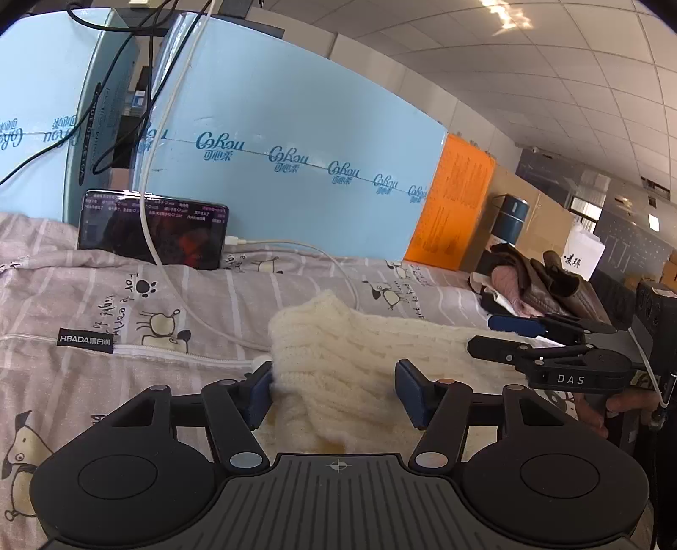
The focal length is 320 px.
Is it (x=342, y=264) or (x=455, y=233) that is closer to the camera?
(x=342, y=264)

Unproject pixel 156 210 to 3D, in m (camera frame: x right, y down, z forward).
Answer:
(-0.180, -0.079, 0.263)

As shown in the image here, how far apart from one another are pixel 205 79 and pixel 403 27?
3554 mm

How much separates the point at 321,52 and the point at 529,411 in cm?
439.9

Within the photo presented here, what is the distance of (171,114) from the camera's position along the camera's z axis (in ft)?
0.78

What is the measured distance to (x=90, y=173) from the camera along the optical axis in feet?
0.86

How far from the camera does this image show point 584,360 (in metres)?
0.17

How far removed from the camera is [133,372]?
158 mm

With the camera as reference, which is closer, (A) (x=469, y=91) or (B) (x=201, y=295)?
(B) (x=201, y=295)

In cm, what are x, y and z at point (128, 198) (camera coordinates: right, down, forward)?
(-20.3, -9.0, 24.3)

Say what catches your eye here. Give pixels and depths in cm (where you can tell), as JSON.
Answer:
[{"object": "cream cable-knit sweater", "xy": [360, 360]}, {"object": "penguin-print bed sheet", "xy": [127, 305], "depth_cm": 20.8}]

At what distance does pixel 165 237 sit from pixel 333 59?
4165 millimetres

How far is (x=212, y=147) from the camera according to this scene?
0.28 meters

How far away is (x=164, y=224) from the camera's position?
0.27m

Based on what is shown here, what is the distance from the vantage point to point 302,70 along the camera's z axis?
290mm

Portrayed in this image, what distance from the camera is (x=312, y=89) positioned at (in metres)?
0.31

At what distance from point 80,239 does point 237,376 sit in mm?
214

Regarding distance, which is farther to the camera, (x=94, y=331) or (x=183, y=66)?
(x=183, y=66)
